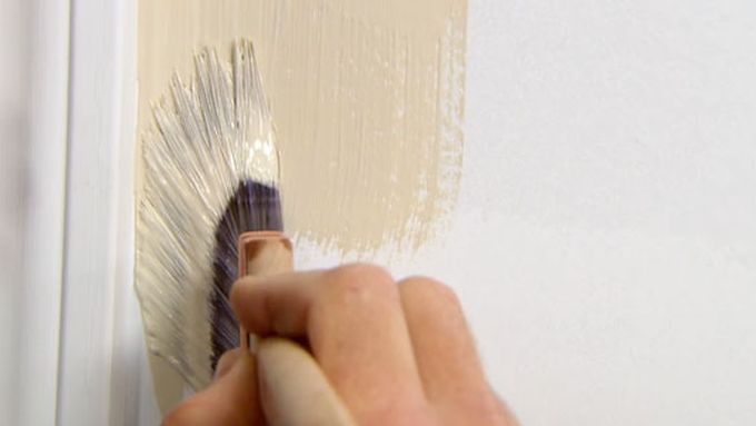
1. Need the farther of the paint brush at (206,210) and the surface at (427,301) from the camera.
The farther one is the paint brush at (206,210).
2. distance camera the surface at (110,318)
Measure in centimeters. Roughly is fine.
It's about 32 cm away.
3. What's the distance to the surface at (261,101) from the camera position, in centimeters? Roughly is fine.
About 33 cm.
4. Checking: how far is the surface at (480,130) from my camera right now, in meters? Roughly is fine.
It's 0.35 m away.
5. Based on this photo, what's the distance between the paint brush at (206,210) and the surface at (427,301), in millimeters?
It's about 85 mm.
